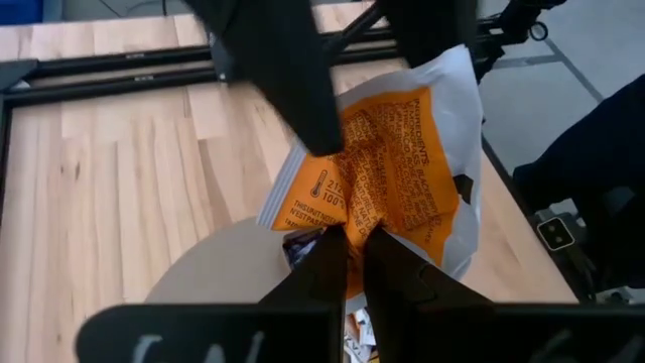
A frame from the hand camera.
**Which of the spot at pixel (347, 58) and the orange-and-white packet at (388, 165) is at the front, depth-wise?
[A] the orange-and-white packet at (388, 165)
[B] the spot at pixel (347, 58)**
[A]

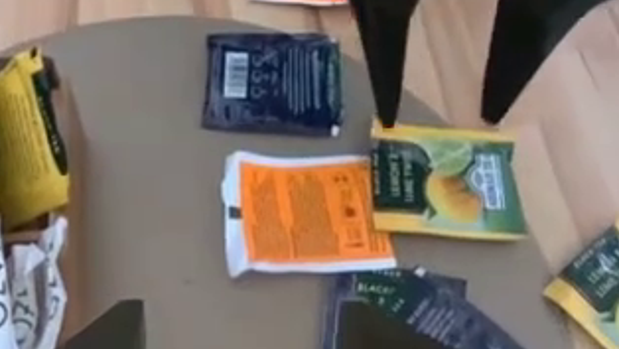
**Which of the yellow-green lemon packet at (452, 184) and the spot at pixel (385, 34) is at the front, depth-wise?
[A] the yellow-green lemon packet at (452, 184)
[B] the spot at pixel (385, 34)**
[B]

